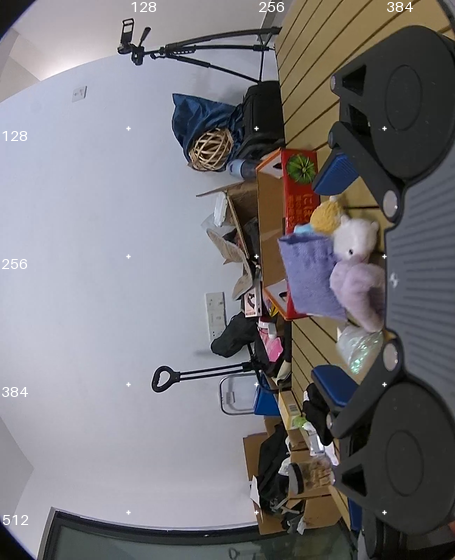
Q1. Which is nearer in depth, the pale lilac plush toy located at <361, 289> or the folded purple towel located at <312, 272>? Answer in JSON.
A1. {"result": "pale lilac plush toy"}

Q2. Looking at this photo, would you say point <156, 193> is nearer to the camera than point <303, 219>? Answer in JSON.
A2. {"result": false}

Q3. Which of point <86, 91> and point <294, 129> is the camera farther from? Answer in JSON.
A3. {"result": "point <86, 91>"}

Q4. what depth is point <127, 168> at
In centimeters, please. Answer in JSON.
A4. {"result_cm": 108.2}

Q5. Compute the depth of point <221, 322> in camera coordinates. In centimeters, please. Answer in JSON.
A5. {"result_cm": 131.8}

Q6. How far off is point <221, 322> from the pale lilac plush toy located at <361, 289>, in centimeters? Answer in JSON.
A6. {"result_cm": 111.6}

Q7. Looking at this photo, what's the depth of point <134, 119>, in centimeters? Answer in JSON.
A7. {"result_cm": 102.9}

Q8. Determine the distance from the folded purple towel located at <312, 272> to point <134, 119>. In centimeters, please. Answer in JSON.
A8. {"result_cm": 124.0}

